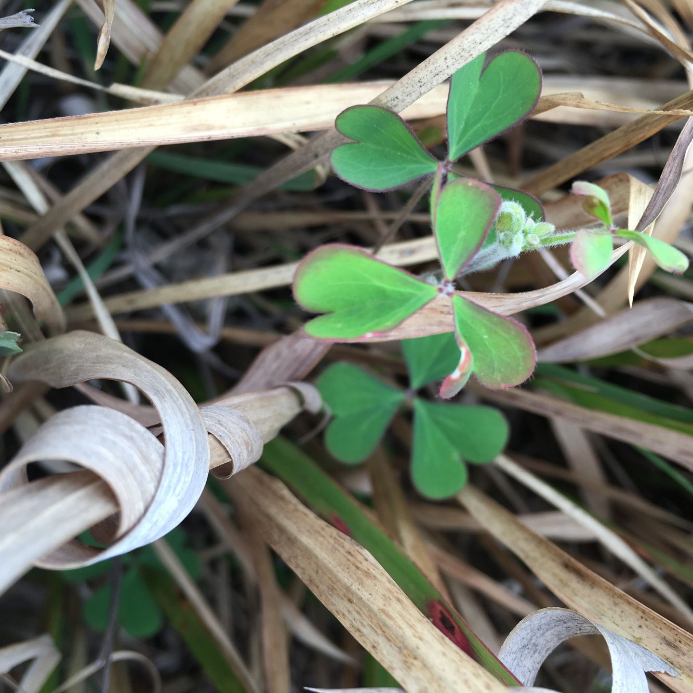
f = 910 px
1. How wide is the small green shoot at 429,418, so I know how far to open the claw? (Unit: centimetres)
1.7 cm
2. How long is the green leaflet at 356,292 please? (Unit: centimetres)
1.1 cm
